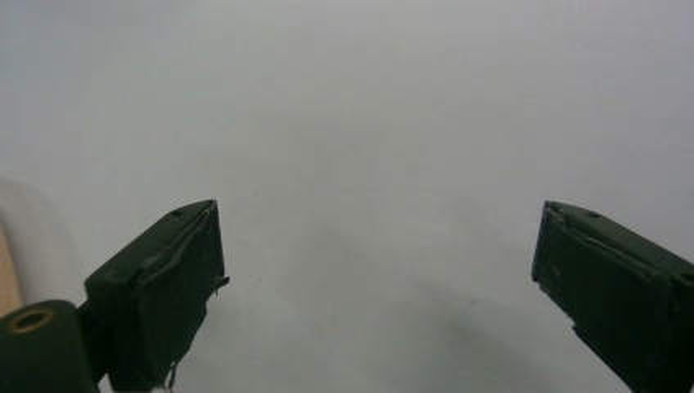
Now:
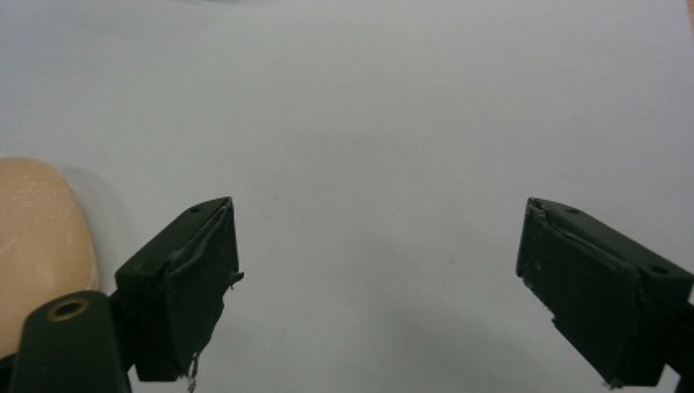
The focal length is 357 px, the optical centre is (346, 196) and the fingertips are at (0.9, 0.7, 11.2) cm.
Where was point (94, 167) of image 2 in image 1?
[32, 179]
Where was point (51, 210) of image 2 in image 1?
out of view
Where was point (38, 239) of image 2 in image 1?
out of view
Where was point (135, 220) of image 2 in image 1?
[79, 240]
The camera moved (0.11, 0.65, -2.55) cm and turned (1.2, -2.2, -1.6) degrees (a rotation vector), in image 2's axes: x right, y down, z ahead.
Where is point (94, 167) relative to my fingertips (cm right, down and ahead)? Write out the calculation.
In image 1: (32, 179)
Lens distortion: small
Without the rotation = (32, 179) rotated by (-1.2, 2.2, 1.6) degrees = (56, 179)
Shift in x = 56 - 94 = -38 px
Pixels from centre = 56 - 346 = -290 px
Depth = (focal length * move right - pixels from centre * move ahead) / shift = (357 * 0.11 - (-290) * (-2.55)) / (-38) = (39.27 - 739.5) / (-38) = -700.23 / (-38) = 18.4 cm
Right of the camera = (x - centre x) * depth / focal length = (94 - 346) * 18.4 / 357 = -13.0 cm
Down from the camera = (y - centre y) * depth / focal length = (167 - 196) * 18.4 / 357 = -1.5 cm
From the fingertips = (right, down, depth) - fingertips = (-13.0, -1.5, 18.4) - (0.9, 0.7, 11.2) = (-13.9, -2.2, 7.2) cm
Between the fingers? no
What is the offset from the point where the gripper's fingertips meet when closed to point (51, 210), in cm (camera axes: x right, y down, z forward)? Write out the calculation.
In image 1: out of view, so can't triangulate
Estimated depth ≈ 14.0 cm
Right of the camera = (x - centre x) * depth / focal length = (51 - 346) * 14.0 / 357 = -11.6 cm
Down from the camera = (y - centre y) * depth / focal length = (210 - 196) * 14.0 / 357 = 0.5 cm
From the fingertips = (right, down, depth) - fingertips = (-11.6, 0.5, 14.0) - (0.9, 0.7, 11.2) = (-12.5, -0.2, 2.8) cm
Between the fingers? no
